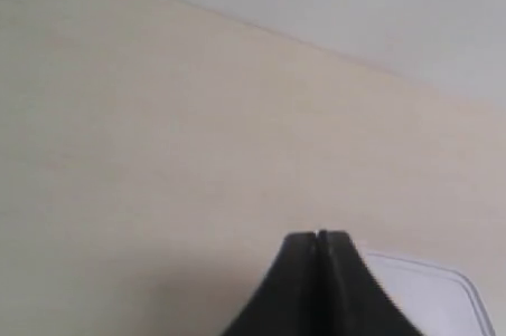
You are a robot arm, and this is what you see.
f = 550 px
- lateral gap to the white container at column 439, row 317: right: 5 in
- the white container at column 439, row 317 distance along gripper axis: 13 in
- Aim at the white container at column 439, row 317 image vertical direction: down
